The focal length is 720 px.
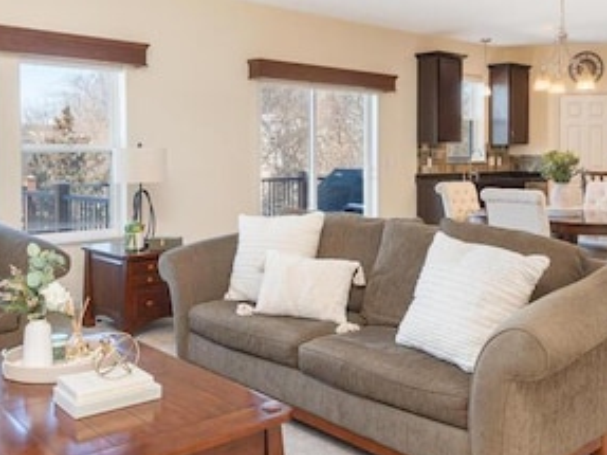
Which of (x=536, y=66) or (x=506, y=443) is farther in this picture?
(x=536, y=66)

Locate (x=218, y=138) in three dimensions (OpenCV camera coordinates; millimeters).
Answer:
(-700, -746, 5913)

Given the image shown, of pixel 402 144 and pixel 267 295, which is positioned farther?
pixel 402 144

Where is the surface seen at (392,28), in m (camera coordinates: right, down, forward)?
(0.93, -2.09, 7.41)

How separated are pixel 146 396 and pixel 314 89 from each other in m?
4.94

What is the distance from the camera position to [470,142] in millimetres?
8894

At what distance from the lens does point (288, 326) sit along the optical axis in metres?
3.21

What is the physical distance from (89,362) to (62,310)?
223 mm

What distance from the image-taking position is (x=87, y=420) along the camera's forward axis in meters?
2.17

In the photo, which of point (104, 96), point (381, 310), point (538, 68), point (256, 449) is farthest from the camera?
point (538, 68)

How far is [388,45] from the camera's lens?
24.3 feet

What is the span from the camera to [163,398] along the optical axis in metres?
2.33

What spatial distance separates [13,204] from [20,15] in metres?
1.27

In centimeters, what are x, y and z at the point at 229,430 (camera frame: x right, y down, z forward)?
(-21, 57, 209)

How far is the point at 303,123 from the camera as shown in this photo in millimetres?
6813

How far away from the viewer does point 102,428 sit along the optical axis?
2.10 metres

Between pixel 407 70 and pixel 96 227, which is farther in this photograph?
pixel 407 70

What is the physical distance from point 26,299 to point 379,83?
535 cm

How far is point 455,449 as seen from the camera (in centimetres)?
247

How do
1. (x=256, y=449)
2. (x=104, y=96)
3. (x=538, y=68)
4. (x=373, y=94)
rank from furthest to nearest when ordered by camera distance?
(x=538, y=68) > (x=373, y=94) > (x=104, y=96) > (x=256, y=449)

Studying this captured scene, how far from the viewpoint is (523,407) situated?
94.2 inches

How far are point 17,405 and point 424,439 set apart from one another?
1.35 m

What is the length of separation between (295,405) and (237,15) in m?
3.87
